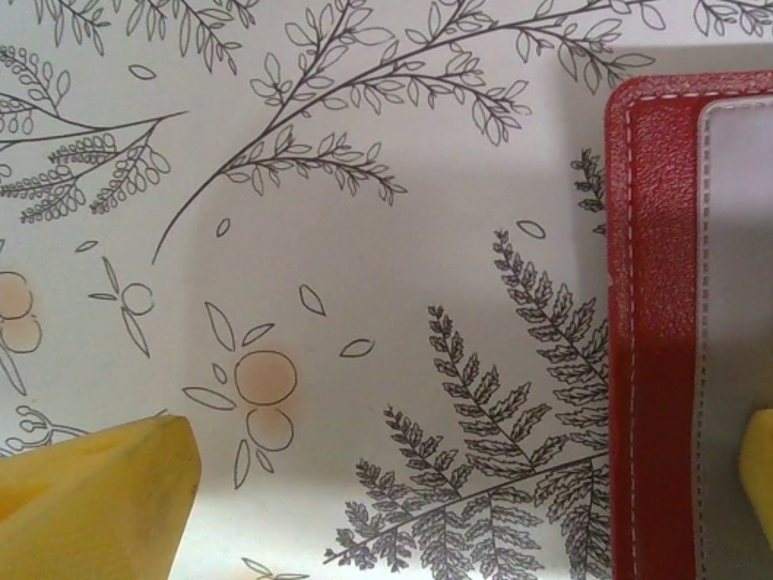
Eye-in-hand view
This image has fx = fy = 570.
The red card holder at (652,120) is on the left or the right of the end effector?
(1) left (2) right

(2)

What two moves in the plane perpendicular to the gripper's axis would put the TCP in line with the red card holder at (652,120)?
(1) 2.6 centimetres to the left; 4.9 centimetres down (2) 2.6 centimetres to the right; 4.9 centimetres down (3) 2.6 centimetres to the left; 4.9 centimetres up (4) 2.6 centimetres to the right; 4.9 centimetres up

(4)

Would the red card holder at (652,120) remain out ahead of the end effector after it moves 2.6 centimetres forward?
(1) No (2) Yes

(1)

